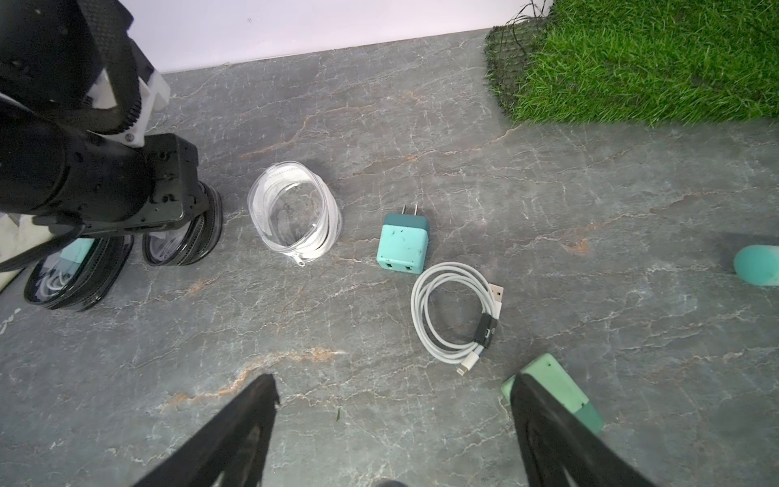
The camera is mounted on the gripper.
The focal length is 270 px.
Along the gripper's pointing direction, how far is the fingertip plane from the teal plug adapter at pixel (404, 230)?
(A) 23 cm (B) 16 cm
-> B
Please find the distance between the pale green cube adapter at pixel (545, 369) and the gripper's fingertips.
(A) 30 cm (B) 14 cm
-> B
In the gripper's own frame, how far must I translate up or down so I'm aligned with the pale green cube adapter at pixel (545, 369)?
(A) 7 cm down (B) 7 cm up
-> A
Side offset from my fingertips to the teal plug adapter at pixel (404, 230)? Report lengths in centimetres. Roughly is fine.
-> 1 cm to the right
